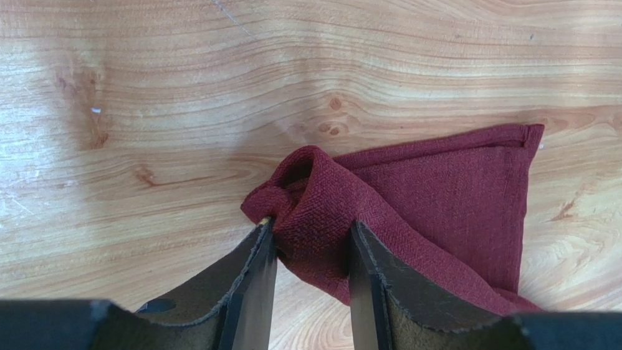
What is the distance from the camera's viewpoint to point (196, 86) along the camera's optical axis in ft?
0.463

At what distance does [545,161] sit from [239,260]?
21.7cm

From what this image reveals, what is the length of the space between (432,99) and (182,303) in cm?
15.5

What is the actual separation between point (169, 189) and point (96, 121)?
0.107 ft

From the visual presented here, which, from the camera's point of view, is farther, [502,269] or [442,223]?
[502,269]

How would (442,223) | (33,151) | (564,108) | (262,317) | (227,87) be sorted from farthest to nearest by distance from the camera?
(564,108), (442,223), (227,87), (33,151), (262,317)

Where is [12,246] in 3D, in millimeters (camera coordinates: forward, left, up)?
(127, 94, -23)

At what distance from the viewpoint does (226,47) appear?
5.63 inches

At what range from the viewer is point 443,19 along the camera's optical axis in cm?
18.3

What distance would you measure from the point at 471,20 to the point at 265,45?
0.105 m

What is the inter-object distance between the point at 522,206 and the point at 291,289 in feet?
0.493

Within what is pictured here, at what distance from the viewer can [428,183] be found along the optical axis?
0.199m

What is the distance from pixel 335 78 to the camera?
0.543 ft

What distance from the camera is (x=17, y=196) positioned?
0.124 meters

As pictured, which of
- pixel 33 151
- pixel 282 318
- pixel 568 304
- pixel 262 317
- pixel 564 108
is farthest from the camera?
pixel 568 304

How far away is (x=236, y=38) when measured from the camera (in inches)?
5.66

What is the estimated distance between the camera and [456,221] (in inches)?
8.39

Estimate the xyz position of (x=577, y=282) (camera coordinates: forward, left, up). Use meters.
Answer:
(0.299, -0.200, -0.081)

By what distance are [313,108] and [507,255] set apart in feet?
0.524

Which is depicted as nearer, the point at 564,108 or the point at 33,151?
the point at 33,151

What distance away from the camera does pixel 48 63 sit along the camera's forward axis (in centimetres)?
12.0

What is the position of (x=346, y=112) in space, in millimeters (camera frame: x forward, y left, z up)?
(171, -15, 26)
